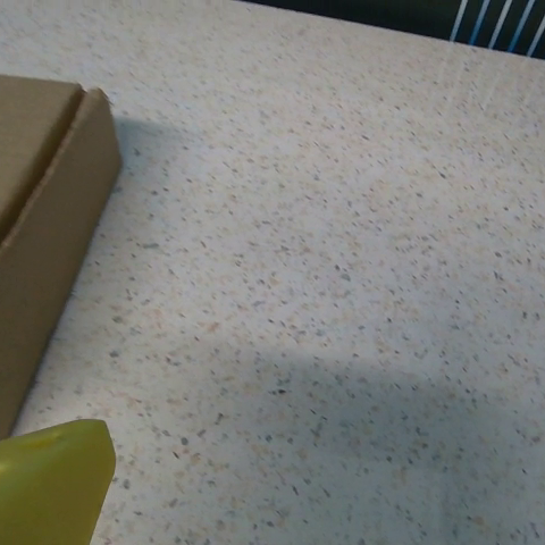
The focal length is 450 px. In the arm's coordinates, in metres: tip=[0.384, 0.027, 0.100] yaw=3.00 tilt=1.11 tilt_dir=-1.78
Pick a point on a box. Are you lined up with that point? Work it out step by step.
Box: pixel (40, 148)
Where the gripper would land, going straight down: (301, 516)
Error right in the picture ≈ -0.118 m
Error up in the picture ≈ 0.127 m
Picture right, in the arm's axes = (cos(yaw), sin(yaw)) = (cos(3.00), sin(3.00)) = (-0.990, 0.141)
Picture up, in the arm's axes = (-sin(yaw), cos(yaw)) = (-0.141, -0.990)
Move = error right × picture right + error up × picture up = -0.118 × (-0.990, 0.141) + 0.127 × (-0.141, -0.990) = (0.099, -0.142) m
New position = tip + move = (0.384, 0.027) + (0.099, -0.142) = (0.483, -0.115) m
Length of the move = √(0.099² + (-0.142)²) = 0.173 m
Lined up (within 0.02 m)? 0.173 ≥ 0.02, so no
